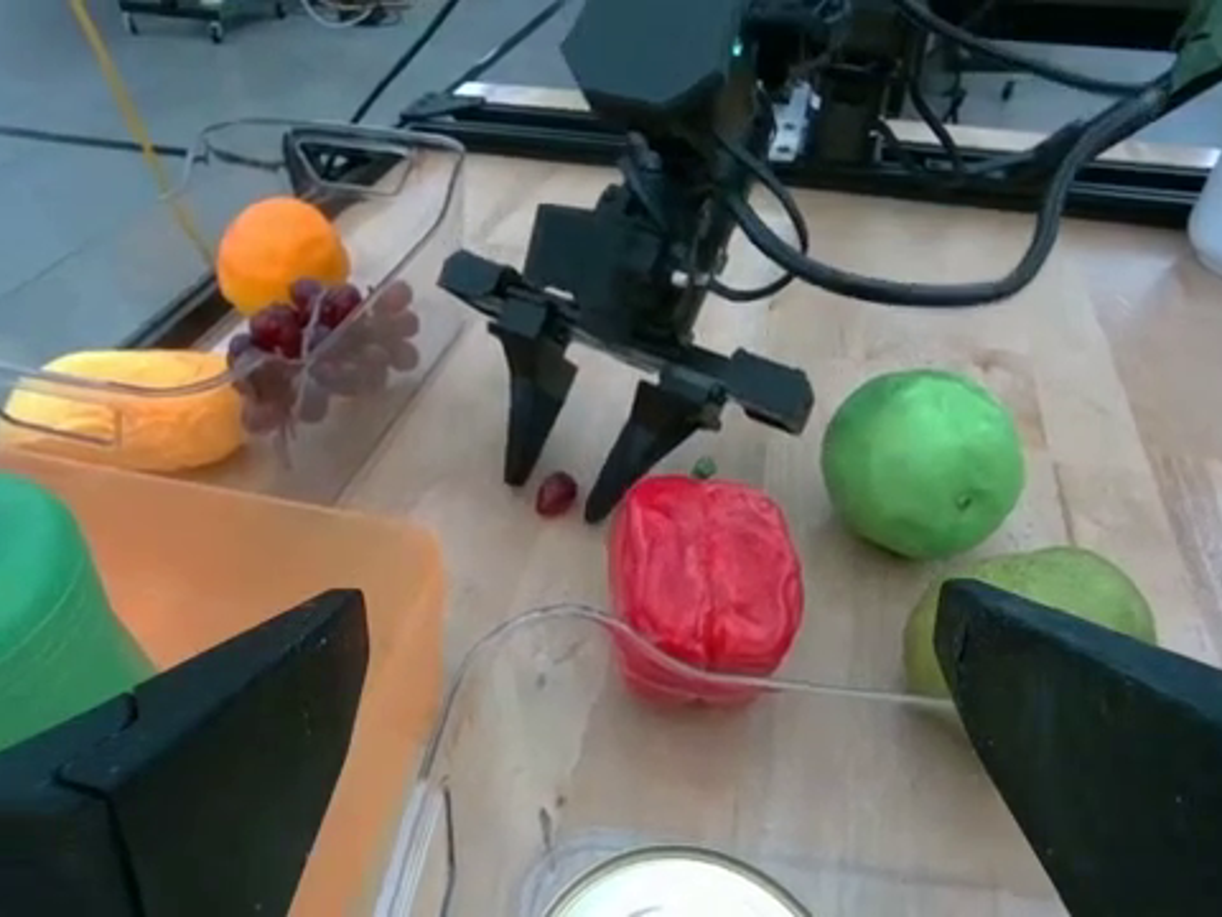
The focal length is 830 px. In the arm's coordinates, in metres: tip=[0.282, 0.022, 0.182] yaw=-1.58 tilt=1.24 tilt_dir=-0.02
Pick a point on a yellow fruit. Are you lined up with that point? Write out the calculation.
Yellow fruit: at (136, 406)
Going straight down, the gripper lands: below the picture
Error right in the picture ~ -0.182 m
Error up in the picture ~ 0.194 m
Picture right, in the arm's axes = (cos(yaw), sin(yaw)) = (cos(-1.58), sin(-1.58)) = (-0.009, -1.000)
Picture up, in the arm's axes = (-sin(yaw), cos(yaw)) = (1.000, -0.009)
Move = error right * picture right + error up * picture up = -0.182 * (-0.009, -1.000) + 0.194 * (1.000, -0.009) = (0.196, 0.180) m
New position = tip + move = (0.282, 0.022) + (0.196, 0.180) = (0.478, 0.202) m
Length of the move = sqrt(0.196**2 + 0.180**2) = 0.266 m
Lined up (within 0.02 m)? 0.266 >= 0.02, so no
